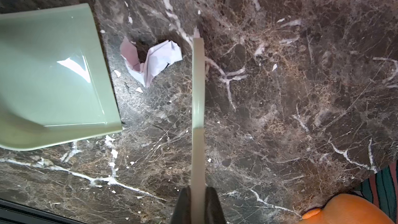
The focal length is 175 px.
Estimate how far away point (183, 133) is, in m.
0.241
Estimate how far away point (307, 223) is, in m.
0.392
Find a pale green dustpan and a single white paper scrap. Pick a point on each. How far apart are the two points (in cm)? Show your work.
Pale green dustpan: at (29, 76), depth: about 17.9 cm
Single white paper scrap: at (154, 60), depth: about 17.8 cm
Difference across the image: about 12.8 cm
Depth difference = 17.9 - 17.8 = 0.1 cm
Distance = sqrt(difference across the image^2 + depth difference^2) = sqrt(12.8^2 + 0.1^2) = 12.8 cm
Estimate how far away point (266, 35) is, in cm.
19.3
